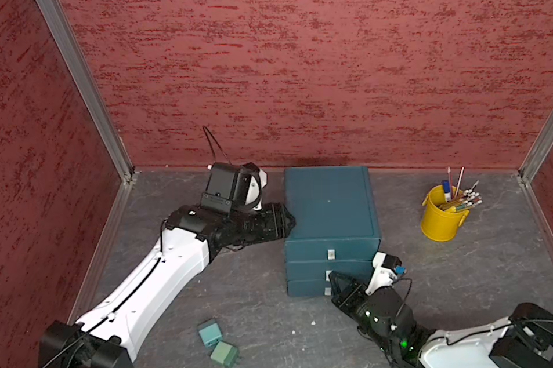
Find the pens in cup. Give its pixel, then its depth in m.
(461, 199), 0.956 m
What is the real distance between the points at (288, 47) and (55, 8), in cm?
49.4
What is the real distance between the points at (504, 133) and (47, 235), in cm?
117.4
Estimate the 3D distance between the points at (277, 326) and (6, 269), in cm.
53.2
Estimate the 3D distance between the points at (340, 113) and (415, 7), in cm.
31.7
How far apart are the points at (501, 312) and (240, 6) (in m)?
0.893
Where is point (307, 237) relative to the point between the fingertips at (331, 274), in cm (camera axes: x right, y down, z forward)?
-4.9, -8.3, -7.1
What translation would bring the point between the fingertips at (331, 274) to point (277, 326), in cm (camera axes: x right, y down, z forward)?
-11.7, 12.3, 4.7
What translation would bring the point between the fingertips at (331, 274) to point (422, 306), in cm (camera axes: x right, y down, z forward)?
21.4, 8.7, 8.0
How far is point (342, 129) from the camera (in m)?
1.158
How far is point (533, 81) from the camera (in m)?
1.041
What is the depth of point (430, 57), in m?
0.993
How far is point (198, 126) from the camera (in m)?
1.152
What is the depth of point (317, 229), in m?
0.821
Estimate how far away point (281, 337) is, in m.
0.912
